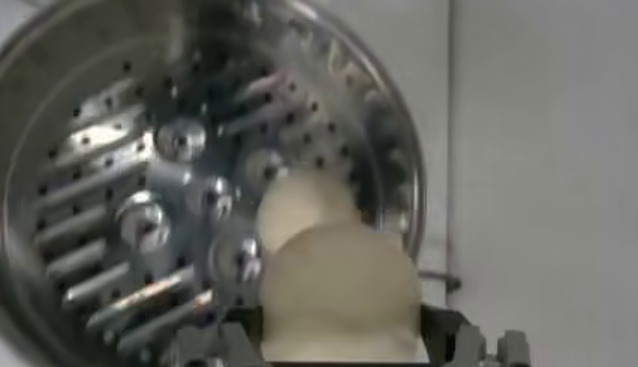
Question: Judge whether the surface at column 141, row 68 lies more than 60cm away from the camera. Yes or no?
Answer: no

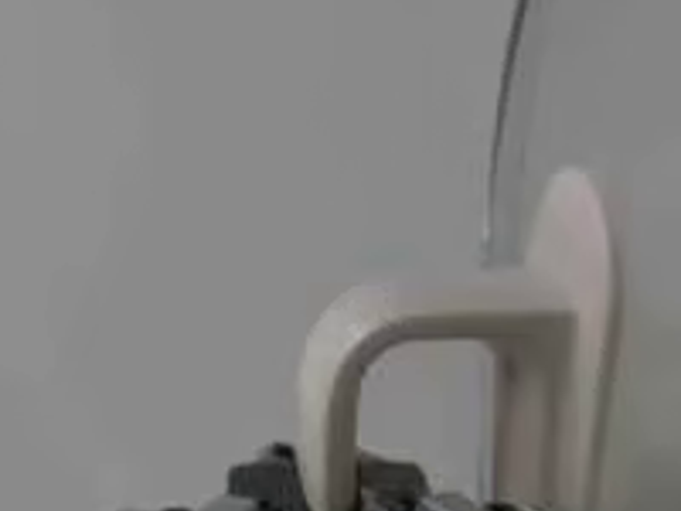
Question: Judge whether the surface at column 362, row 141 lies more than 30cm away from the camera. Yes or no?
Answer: yes

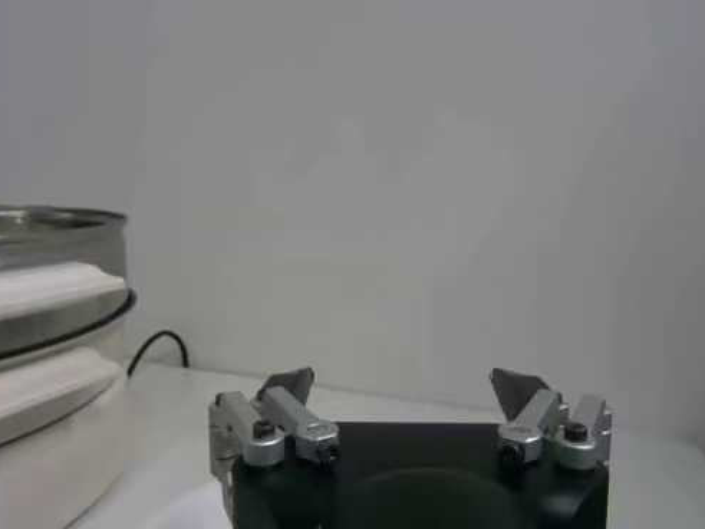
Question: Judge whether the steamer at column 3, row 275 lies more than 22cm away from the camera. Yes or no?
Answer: yes

